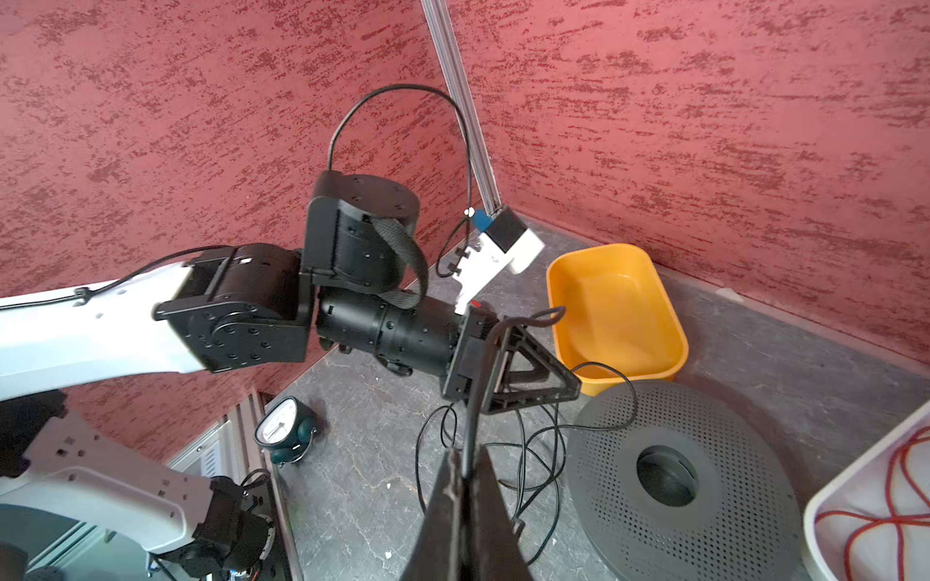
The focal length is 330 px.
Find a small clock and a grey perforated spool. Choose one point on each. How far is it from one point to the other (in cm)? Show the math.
Small clock: pixel (286, 432), depth ≈ 55.9 cm
Grey perforated spool: pixel (731, 535), depth ≈ 29.3 cm
Offset in the image plane ≈ 54.2 cm
Depth offset = 55.9 - 29.3 = 26.6 cm
Total distance = sqrt(offset in the image plane^2 + depth offset^2) = sqrt(54.2^2 + 26.6^2) = 60.4 cm
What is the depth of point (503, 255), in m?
0.27
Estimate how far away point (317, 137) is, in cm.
61.8
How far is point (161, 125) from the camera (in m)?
0.49
